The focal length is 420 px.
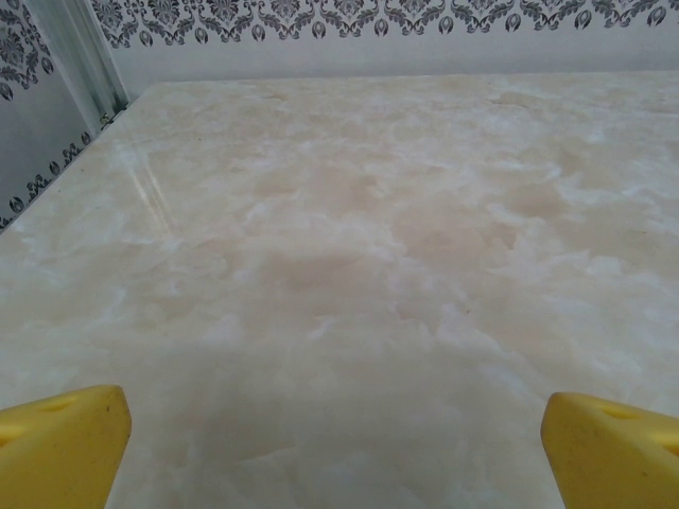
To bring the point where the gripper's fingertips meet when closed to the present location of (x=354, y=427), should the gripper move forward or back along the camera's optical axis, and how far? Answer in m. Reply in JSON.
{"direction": "forward", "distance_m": 0.077}

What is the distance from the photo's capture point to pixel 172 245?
261mm

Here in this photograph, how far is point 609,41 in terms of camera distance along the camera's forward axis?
1.245 ft

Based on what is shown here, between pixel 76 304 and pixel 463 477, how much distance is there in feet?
0.701

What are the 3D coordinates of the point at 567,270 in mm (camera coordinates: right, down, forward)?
(125, 7, 221)

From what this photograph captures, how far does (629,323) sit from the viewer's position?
0.639 feet

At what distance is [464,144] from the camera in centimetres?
31.6

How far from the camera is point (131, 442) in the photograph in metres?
0.173

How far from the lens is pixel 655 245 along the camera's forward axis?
0.229 m

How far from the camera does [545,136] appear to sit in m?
0.316

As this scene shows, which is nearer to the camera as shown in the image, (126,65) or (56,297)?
(56,297)

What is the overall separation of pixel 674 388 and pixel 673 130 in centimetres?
23.1

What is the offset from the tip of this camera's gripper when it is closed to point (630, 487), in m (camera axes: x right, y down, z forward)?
(0.048, 0.003, -0.026)

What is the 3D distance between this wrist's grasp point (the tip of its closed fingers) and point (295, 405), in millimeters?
92

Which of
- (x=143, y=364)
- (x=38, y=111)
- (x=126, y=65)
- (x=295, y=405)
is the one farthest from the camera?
(x=126, y=65)

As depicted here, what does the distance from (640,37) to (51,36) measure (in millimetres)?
549

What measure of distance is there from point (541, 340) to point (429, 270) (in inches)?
2.56

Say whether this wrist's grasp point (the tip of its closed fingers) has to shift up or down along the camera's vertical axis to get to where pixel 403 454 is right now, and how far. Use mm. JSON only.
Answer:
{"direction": "down", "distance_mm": 42}

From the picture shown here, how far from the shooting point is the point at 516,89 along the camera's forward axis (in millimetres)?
373

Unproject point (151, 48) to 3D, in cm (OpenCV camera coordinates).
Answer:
(-19.0, -21.9, 43.2)

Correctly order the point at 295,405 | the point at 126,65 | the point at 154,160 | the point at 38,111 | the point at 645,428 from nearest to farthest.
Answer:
the point at 645,428, the point at 295,405, the point at 154,160, the point at 38,111, the point at 126,65

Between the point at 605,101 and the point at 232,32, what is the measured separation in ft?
1.139

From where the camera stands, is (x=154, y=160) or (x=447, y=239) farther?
(x=154, y=160)

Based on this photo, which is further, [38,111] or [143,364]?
[38,111]

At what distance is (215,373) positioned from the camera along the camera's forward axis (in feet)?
0.636

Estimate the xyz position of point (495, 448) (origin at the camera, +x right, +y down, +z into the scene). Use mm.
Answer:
(63, 74, 161)

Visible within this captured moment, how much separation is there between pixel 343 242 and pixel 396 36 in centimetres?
25.7
